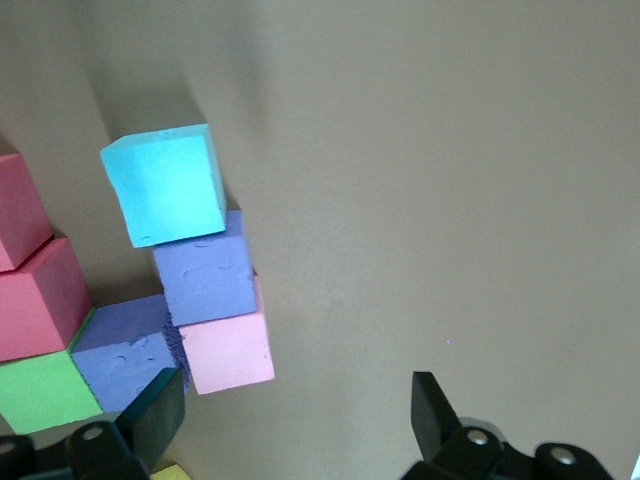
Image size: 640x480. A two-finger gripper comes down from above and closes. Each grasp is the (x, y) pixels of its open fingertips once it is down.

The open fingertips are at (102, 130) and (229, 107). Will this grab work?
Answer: No

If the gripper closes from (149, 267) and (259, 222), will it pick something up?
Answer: Yes

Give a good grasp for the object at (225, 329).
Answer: [[153, 274], [264, 250]]

